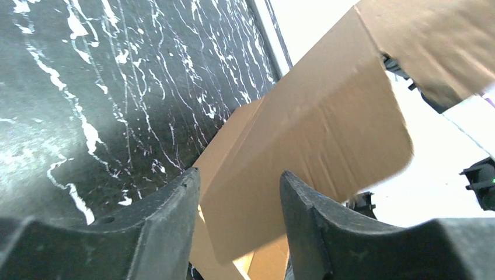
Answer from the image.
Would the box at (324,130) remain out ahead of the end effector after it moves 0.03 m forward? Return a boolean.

False

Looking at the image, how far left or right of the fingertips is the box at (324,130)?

0.049 m to the right, roughly.

